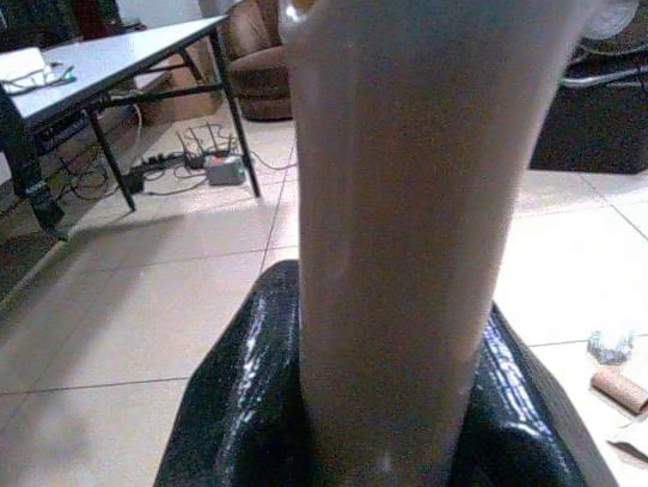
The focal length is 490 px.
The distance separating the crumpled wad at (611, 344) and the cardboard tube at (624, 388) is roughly 112 mm.
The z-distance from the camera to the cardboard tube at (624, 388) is 850 mm.
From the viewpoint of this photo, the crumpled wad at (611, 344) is 940 mm away.
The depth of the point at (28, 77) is 934 mm.
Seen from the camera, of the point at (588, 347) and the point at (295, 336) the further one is the point at (588, 347).
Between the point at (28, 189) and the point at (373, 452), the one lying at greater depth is the point at (28, 189).
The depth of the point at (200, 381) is 64 mm.
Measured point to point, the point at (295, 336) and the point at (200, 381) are 14 mm apart.
